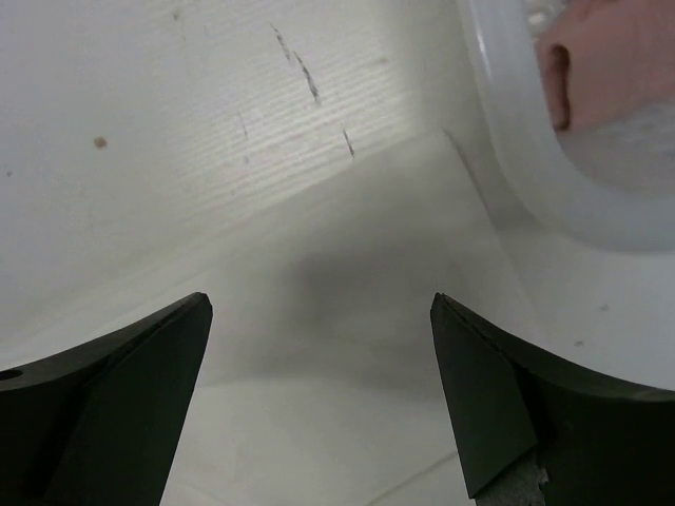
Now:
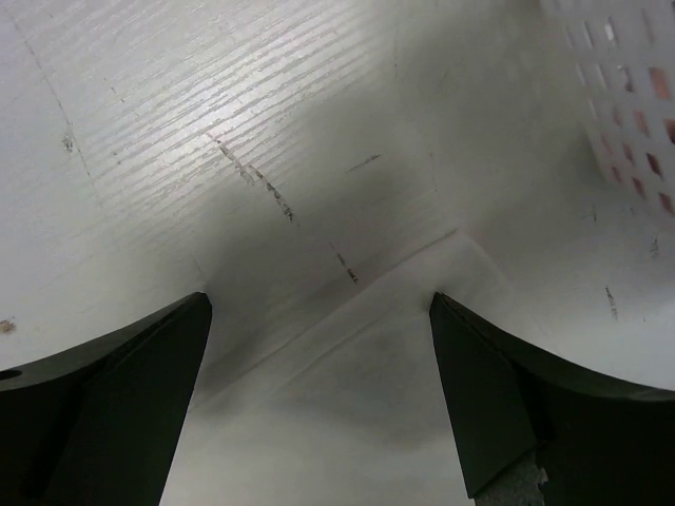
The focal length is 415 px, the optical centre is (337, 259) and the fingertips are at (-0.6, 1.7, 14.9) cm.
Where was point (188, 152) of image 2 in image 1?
[254, 35]
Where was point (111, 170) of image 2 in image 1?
[200, 39]
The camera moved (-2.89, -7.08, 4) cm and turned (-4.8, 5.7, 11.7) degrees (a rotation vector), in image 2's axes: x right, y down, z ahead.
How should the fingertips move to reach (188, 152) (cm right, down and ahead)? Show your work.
Same point in image 1: (254, 35)
Lens distortion: small
Without the rotation = (254, 35) rotated by (4.8, -5.7, -11.7) degrees = (153, 8)
Shift in y = 8 - 152 = -144 px
Pixels from centre = 8 - 259 = -251 px
Depth = (focal length × move down - pixels from centre × move ahead) / shift = (415 × (-7.08) - (-251) × 4) / (-144) = (-2938.2 - (-1004)) / (-144) = -1934.2 / (-144) = 13.4 cm
Right of the camera = (x - centre x) × depth / focal length = (188 - 337) × 13.4 / 415 = -4.8 cm
Down from the camera = (y - centre y) × depth / focal length = (152 - 259) × 13.4 / 415 = -3.5 cm
From the fingertips = (right, down, depth) - fingertips = (-4.8, -3.5, 13.4) - (-0.6, 1.7, 14.9) = (-4.2, -5.2, -1.5) cm
Between the fingers? no
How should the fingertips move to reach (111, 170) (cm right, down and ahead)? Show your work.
Same point in image 1: (200, 39)
Lens distortion: small
Without the rotation = (200, 39) rotated by (4.8, -5.7, -11.7) degrees = (94, 22)
Shift in y = 22 - 170 = -148 px
Pixels from centre = 22 - 259 = -237 px
Depth = (focal length × move down - pixels from centre × move ahead) / shift = (415 × (-7.08) - (-237) × 4) / (-148) = (-2938.2 - (-948)) / (-148) = -1990.2 / (-148) = 13.4 cm
Right of the camera = (x - centre x) × depth / focal length = (111 - 337) × 13.4 / 415 = -7.3 cm
Down from the camera = (y - centre y) × depth / focal length = (170 - 259) × 13.4 / 415 = -2.9 cm
From the fingertips = (right, down, depth) - fingertips = (-7.3, -2.9, 13.4) - (-0.6, 1.7, 14.9) = (-6.7, -4.6, -1.5) cm
Between the fingers? no
